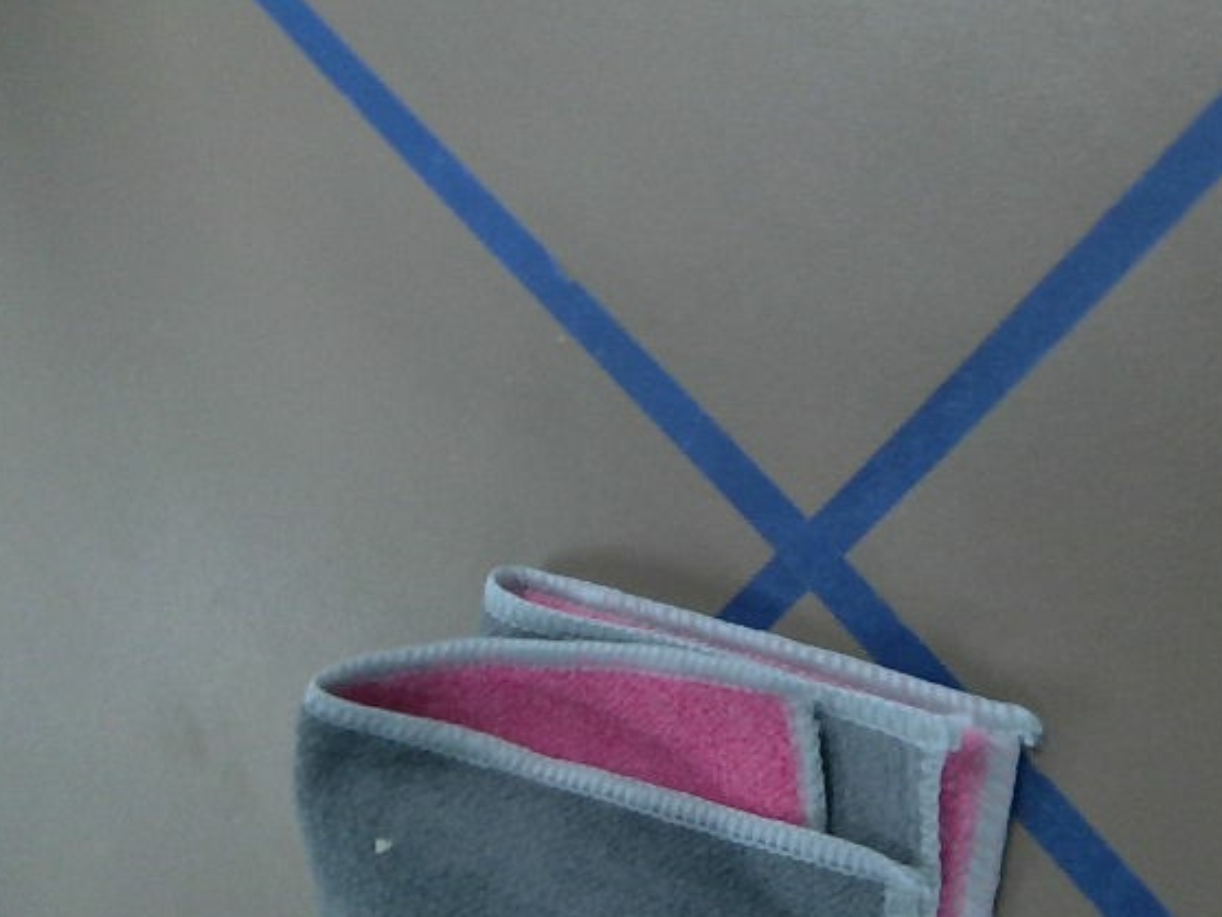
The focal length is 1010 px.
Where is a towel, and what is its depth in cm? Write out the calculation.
Position in the image: (619, 812)
Edges: (299, 799), (1010, 799)
Apparent span = 1010 - 299 = 711 px
Physical span: about 13.9 cm
Distance = focal length * physical span / apparent span = 1010 * 13.9 / 711 = 19.7 cm
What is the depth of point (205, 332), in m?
0.283
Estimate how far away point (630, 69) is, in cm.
22.1
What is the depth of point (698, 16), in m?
0.213
